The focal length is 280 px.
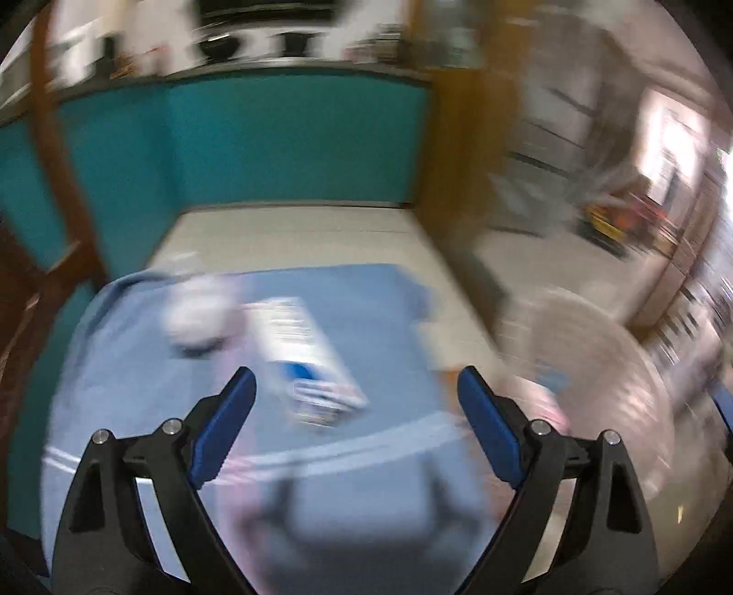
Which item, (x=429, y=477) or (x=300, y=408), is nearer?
(x=429, y=477)

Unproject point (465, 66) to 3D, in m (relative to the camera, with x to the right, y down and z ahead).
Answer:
(0.482, -1.000, 0.856)

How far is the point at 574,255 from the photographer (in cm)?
53.8

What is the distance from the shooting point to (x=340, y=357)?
255 mm

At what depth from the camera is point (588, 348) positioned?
0.29 m

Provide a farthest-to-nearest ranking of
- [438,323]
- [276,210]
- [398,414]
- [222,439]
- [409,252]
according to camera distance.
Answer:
[276,210] → [409,252] → [438,323] → [398,414] → [222,439]

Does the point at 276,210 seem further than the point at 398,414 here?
Yes

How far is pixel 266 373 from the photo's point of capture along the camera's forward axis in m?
0.23

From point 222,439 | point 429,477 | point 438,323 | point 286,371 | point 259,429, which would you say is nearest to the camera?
point 222,439

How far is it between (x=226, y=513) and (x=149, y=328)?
0.697 feet

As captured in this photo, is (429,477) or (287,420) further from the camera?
(287,420)

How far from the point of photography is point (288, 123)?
1.12 m

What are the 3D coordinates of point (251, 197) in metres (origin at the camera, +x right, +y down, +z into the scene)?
(-0.545, -0.508, 1.345)

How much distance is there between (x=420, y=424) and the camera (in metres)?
0.21

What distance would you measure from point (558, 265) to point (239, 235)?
4.019ft

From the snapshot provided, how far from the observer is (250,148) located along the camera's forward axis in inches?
45.83

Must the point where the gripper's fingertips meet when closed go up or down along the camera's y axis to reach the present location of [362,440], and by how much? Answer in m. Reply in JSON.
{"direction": "down", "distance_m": 0.078}

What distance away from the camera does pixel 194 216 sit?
1.29m

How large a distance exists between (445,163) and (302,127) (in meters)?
0.69

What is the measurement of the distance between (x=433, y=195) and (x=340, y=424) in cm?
128.5

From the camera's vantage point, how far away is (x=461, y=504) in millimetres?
156

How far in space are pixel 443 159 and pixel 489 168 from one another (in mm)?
363

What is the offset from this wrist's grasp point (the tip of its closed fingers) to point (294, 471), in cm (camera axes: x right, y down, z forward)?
(-4.4, 9.4, 4.3)

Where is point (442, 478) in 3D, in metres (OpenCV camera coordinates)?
(0.066, 0.140, 0.173)

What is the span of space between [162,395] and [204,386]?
44 mm

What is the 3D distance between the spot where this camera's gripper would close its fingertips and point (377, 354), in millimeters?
133

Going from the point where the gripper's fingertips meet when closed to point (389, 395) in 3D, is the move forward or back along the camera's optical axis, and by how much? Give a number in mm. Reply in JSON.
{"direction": "forward", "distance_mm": 98}
